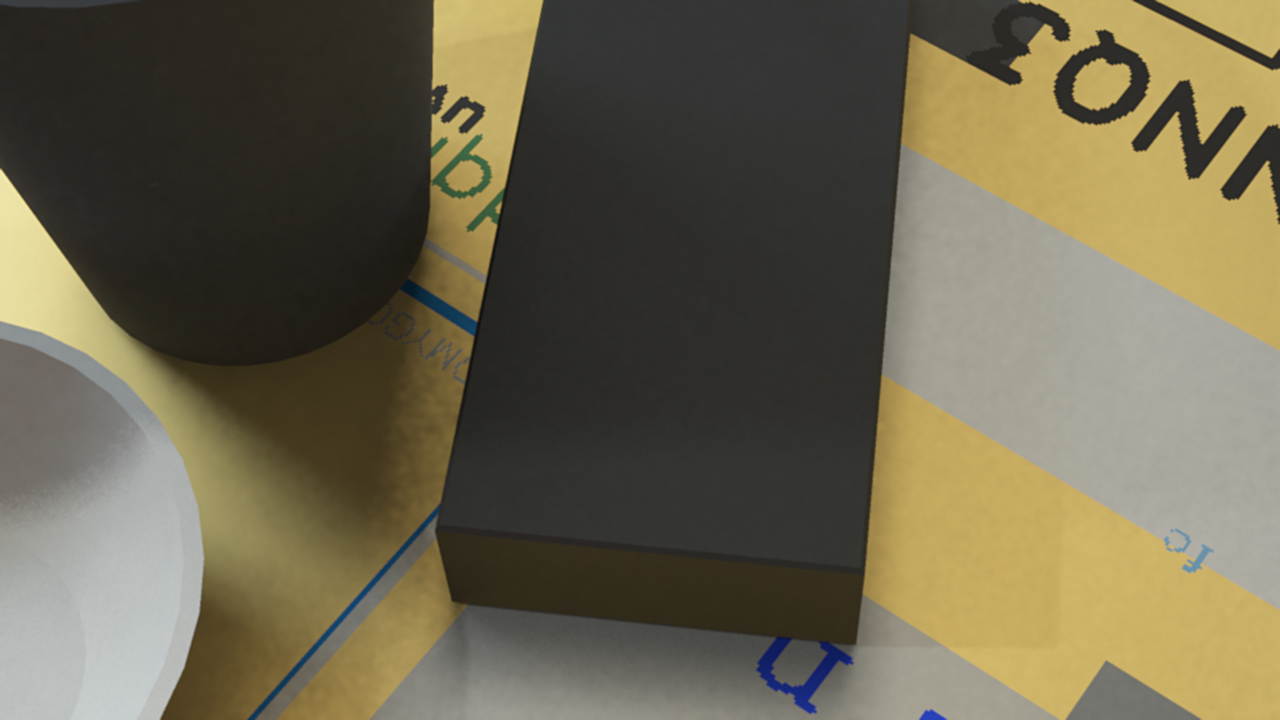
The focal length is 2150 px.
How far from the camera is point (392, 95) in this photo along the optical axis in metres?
0.331

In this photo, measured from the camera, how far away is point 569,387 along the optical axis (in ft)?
1.112

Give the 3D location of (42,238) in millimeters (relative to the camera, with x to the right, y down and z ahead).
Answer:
(-109, -22, 390)

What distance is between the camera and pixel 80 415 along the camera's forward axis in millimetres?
342

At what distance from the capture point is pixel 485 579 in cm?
33.9

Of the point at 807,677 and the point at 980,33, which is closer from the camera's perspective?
the point at 807,677

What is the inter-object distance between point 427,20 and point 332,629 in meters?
0.099

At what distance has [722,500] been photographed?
0.327 metres

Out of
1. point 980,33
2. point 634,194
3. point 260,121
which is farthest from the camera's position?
point 980,33

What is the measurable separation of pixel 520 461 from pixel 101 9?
9.7 cm

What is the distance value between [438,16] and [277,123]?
0.110 metres

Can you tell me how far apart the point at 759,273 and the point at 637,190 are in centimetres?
2.6

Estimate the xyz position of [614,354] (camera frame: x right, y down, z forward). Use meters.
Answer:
(-0.004, -0.001, 0.342)

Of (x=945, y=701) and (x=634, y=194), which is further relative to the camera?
(x=634, y=194)

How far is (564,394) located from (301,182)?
52 millimetres

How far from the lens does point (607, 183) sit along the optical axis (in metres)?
0.360

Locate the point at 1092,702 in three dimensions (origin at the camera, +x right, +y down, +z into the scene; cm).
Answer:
(7.1, 5.4, 33.6)

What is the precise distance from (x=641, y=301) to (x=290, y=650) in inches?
3.14

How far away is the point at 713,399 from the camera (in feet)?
1.105

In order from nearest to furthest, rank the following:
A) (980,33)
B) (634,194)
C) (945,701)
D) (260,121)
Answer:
1. (260,121)
2. (945,701)
3. (634,194)
4. (980,33)

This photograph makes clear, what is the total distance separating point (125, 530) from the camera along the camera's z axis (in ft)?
1.119

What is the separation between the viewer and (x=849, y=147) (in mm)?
362
